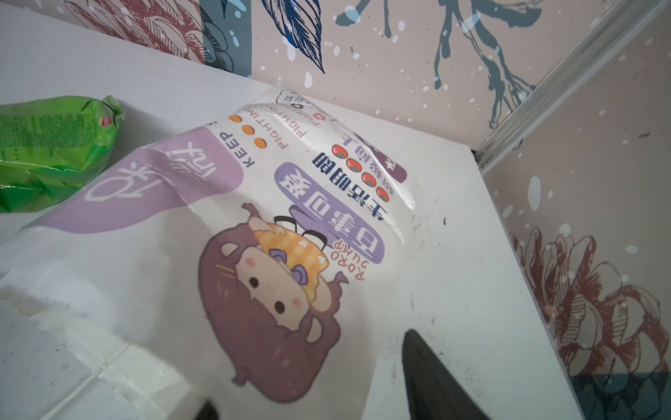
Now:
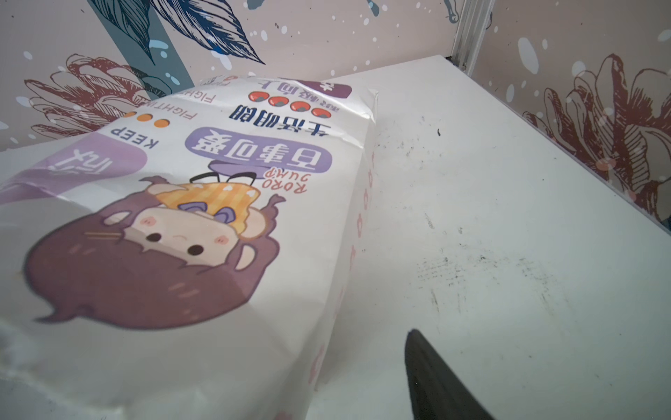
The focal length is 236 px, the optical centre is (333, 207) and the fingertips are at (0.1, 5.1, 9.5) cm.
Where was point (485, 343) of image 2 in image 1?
out of view
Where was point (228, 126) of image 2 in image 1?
[310, 171]
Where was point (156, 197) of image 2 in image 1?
[255, 234]
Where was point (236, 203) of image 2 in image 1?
[309, 264]
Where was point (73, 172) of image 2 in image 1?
[186, 169]
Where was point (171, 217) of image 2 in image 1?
[264, 263]
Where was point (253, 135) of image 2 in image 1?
[327, 192]
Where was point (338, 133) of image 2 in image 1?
[391, 222]
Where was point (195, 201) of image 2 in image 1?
[279, 248]
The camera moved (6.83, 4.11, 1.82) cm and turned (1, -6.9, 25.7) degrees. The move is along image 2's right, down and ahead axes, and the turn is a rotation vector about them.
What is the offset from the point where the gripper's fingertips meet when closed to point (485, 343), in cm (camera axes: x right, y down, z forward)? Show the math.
Same point in image 1: out of view, so can't triangulate
Depth ≈ 19.9 cm
Right of the camera ≈ 12.9 cm
Down from the camera ≈ 10.7 cm
From the fingertips = (right, down, depth) - fingertips = (12.9, 10.7, 19.9) - (0.1, 5.1, 9.5) = (12.8, 5.6, 10.4) cm
Between the fingers? no
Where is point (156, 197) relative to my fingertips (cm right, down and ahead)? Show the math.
Same point in image 1: (255, 234)
Lens distortion: small
With the camera's turn undone = (255, 234) rotated by (-1, 6.9, -25.7) degrees = (304, 262)
Shift in x = 304 - 156 = 148 px
Pixels from centre = 304 - 333 = -29 px
Depth = (focal length × move right - pixels from centre × move ahead) / shift = (236 × 6.83 - (-29) × 1.82) / 148 = (1611.88 - (-52.78)) / 148 = 1664.66 / 148 = 11.2 cm
Right of the camera = (x - centre x) × depth / focal length = (156 - 333) × 11.2 / 236 = -8.4 cm
Down from the camera = (y - centre y) × depth / focal length = (197 - 207) × 11.2 / 236 = -0.5 cm
From the fingertips = (right, down, depth) - fingertips = (-8.4, -0.5, 11.2) - (0.1, 5.1, 9.5) = (-8.5, -5.6, 1.7) cm
Between the fingers? no
